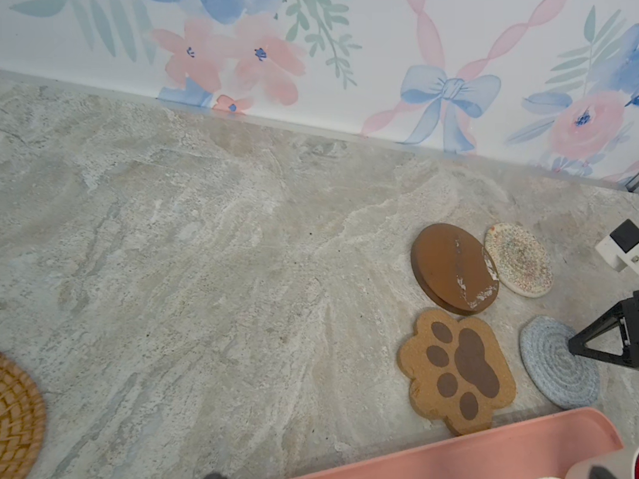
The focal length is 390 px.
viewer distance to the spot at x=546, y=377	36.0cm.
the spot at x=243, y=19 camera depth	42.0cm.
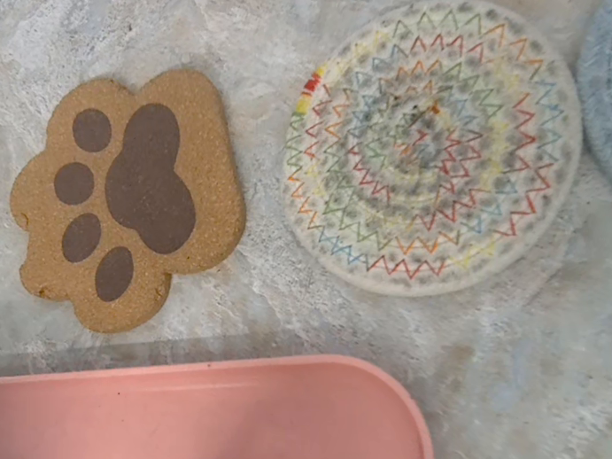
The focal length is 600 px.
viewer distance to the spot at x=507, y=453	21.9cm.
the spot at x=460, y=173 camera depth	24.0cm.
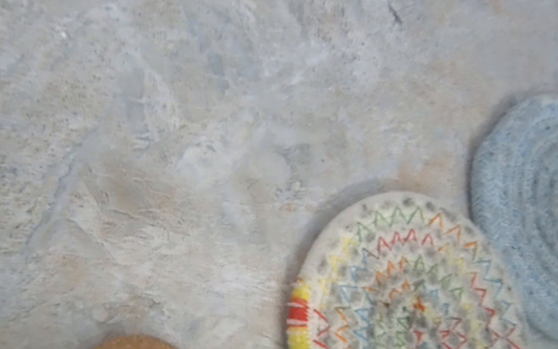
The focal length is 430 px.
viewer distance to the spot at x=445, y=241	17.8cm.
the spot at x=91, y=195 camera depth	12.1cm.
